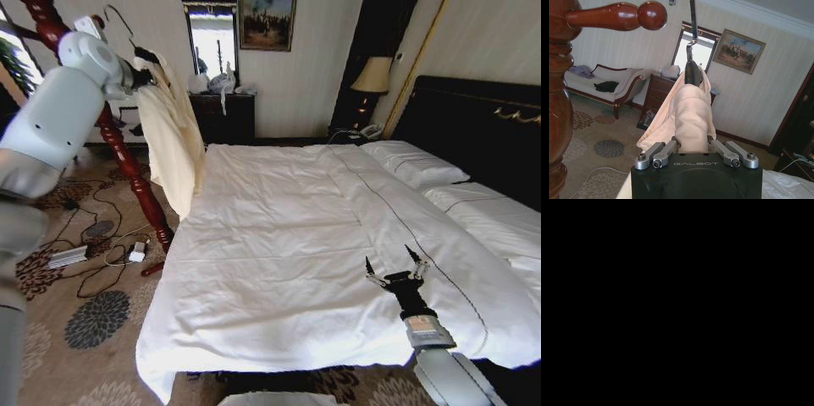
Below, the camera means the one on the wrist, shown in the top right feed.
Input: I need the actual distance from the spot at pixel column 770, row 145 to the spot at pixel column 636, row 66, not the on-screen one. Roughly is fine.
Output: About 327 cm
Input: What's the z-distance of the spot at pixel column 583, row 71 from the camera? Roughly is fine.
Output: About 307 cm
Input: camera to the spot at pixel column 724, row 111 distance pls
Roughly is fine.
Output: About 343 cm
